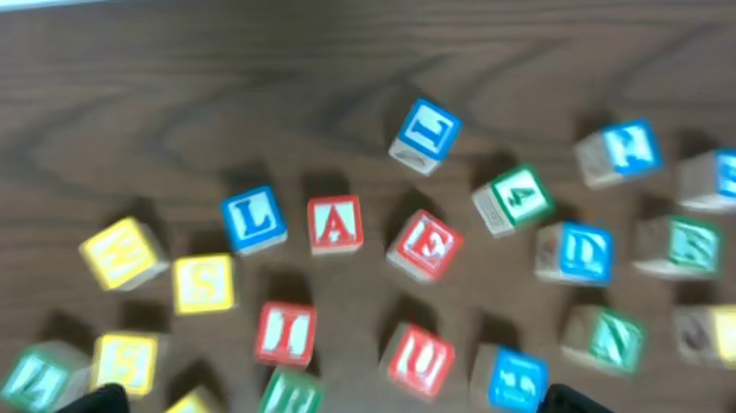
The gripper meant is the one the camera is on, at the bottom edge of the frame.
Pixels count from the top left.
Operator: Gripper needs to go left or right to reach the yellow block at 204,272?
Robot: Left
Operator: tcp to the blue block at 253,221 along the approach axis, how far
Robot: 167 millimeters
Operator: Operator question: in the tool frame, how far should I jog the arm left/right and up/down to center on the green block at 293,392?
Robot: Left 19 millimeters, then down 108 millimeters
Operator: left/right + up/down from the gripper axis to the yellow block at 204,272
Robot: Left 69 millimeters, then down 49 millimeters
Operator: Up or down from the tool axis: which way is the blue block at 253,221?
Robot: Down
